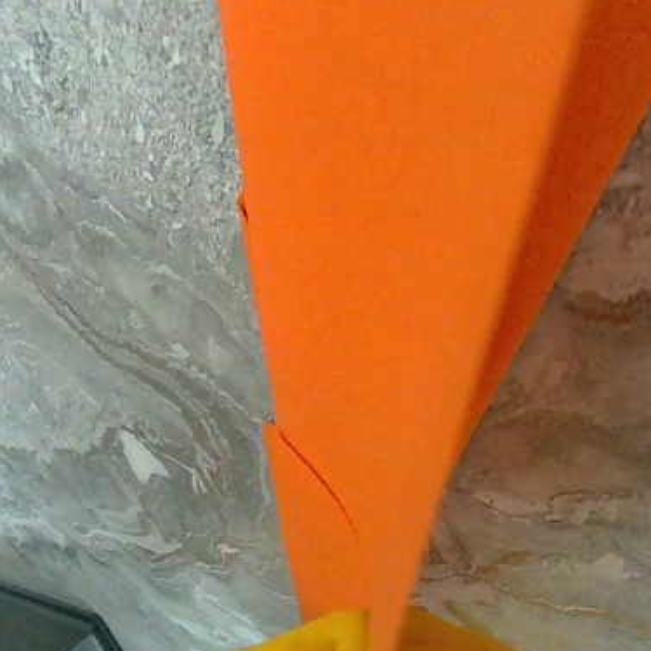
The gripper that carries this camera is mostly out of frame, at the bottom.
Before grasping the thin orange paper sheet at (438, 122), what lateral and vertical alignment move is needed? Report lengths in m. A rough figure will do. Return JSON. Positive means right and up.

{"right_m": 0.01, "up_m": 0.07}

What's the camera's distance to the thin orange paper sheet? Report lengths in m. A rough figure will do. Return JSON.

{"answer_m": 0.08}

